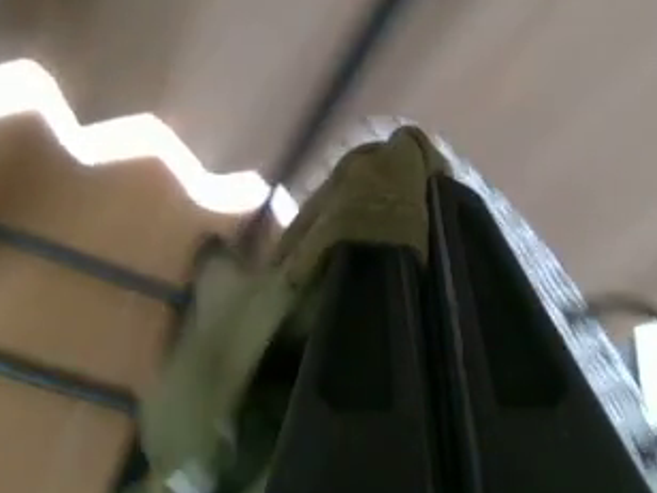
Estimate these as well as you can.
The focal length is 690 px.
the surface at (111, 462) distance to camera - 32 inches
the surface at (380, 11) distance to camera - 29 inches
the surface at (651, 3) distance to camera - 27 inches
the surface at (77, 167) distance to camera - 37 inches
the surface at (84, 282) distance to camera - 35 inches
